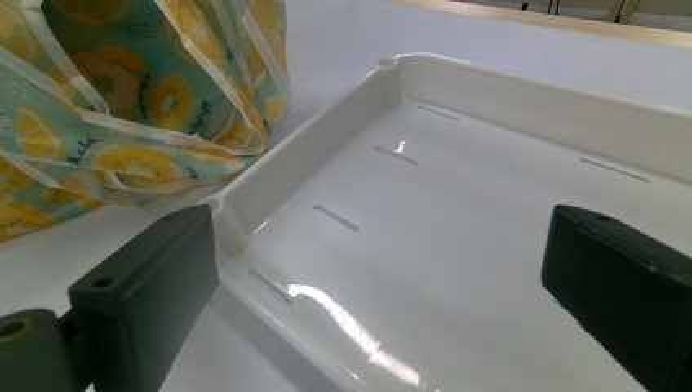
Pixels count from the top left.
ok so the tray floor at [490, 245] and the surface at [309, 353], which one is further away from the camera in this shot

The tray floor at [490, 245]

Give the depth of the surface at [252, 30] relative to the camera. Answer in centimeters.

Approx. 21 centimeters

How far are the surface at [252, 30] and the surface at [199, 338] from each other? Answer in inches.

Approx. 7 inches

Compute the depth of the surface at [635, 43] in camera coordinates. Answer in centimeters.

Approx. 29 centimeters

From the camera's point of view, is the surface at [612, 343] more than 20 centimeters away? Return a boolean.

False

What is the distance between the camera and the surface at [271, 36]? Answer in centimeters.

Approx. 23 centimeters

